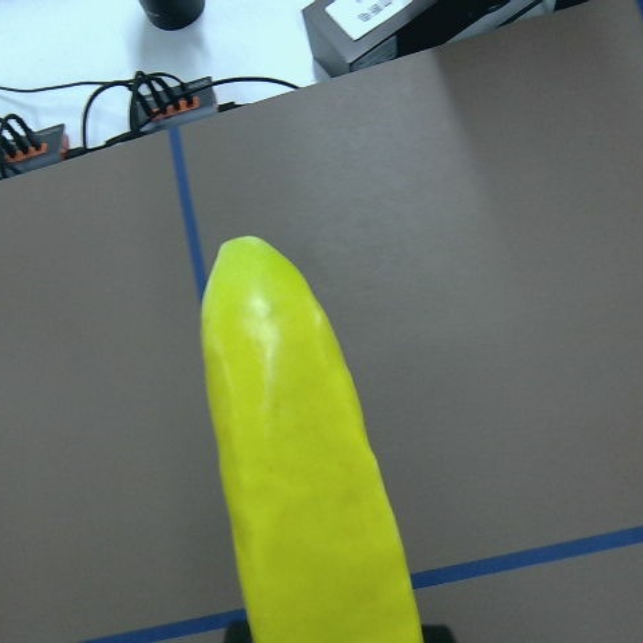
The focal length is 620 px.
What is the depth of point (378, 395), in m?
0.456
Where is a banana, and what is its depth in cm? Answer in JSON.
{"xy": [319, 552], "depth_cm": 12.7}
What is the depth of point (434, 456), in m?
0.438
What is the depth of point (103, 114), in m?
0.686
